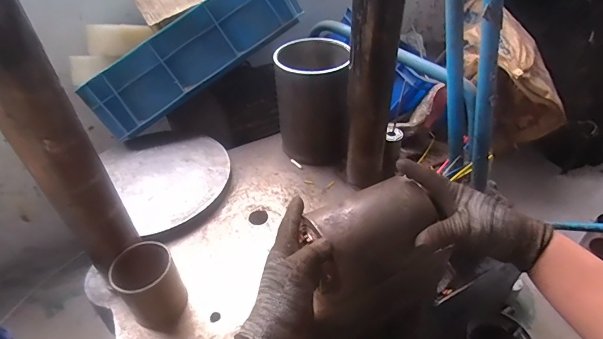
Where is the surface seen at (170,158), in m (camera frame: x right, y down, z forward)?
(-0.239, -0.020, 0.689)

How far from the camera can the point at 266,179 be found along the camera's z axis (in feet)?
2.191

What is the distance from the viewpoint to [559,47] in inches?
50.94

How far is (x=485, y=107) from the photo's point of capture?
1.907 feet

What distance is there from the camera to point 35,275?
109.2cm

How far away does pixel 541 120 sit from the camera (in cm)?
104.9

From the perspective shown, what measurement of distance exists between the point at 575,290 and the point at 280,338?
0.975ft

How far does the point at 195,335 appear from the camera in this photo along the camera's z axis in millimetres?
463

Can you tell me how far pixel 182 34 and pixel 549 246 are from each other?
0.642m

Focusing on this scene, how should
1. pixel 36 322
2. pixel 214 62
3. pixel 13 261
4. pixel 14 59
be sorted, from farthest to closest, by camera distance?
pixel 13 261 > pixel 36 322 > pixel 214 62 > pixel 14 59

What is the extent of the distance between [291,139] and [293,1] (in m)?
0.275

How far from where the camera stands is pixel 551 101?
3.164 feet

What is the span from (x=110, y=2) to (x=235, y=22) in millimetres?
352

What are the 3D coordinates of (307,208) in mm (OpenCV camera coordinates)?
(11, 64, 611)

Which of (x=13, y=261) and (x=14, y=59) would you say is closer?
(x=14, y=59)

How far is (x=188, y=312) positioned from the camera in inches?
19.13

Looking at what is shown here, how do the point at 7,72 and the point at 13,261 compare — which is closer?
the point at 7,72

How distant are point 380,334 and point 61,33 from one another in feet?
3.058

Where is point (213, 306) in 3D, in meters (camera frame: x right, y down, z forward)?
(-0.115, 0.178, 0.491)

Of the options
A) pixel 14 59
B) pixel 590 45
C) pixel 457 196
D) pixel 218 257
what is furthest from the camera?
pixel 590 45

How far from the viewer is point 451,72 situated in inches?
24.89

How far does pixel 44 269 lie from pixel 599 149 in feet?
5.836
